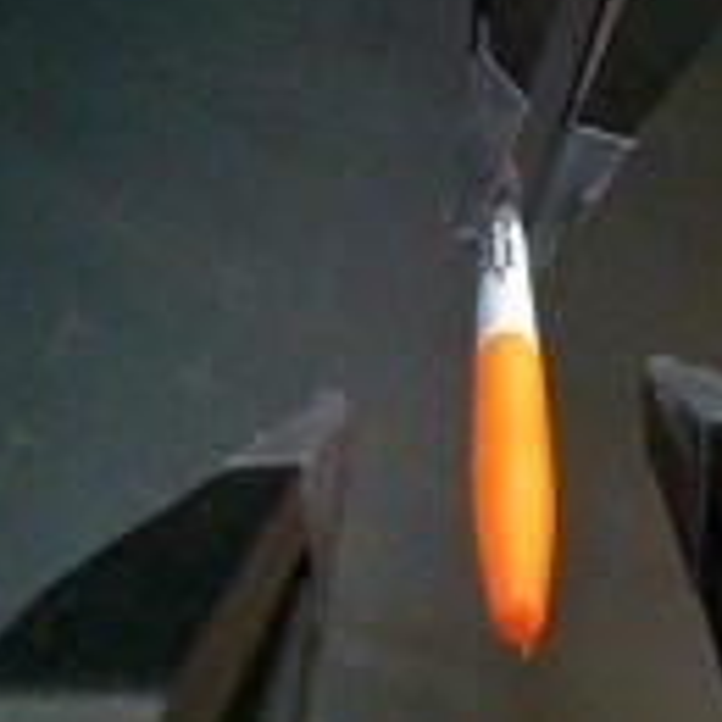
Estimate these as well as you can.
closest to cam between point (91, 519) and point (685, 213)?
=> point (91, 519)
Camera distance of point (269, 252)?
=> 38.9 cm
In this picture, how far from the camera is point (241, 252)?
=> 38.6 cm
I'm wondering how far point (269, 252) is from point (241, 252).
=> 1.2 cm
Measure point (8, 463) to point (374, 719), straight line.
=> 14.7 cm
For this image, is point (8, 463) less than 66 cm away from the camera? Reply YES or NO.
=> YES
